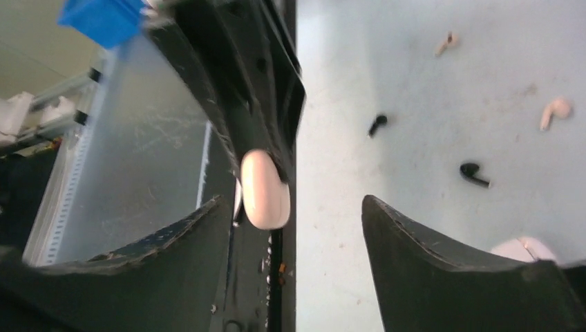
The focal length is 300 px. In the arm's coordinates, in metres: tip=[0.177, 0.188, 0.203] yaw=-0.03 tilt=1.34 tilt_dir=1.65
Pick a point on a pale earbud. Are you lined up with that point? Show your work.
Pale earbud: pixel (265, 191)
Spot straight below the gripper: (377, 254)
Gap right in the picture ~ -0.031 m
Gap up in the picture ~ 0.018 m
Picture right, in the arm's axes = (cos(yaw), sin(yaw)) = (cos(-0.03), sin(-0.03)) = (1.000, -0.030)
Picture up, in the arm's axes = (-sin(yaw), cos(yaw)) = (0.030, 1.000)
Move = gap right * picture right + gap up * picture up = -0.031 * (1.000, -0.030) + 0.018 * (0.030, 1.000) = (-0.030, 0.019) m
New position = tip + move = (0.177, 0.188) + (-0.030, 0.019) = (0.147, 0.207) m
Distance to move = sqrt((-0.030)**2 + 0.019**2) = 0.036 m
Lined up (within 0.02 m)? 0.036 >= 0.02, so no
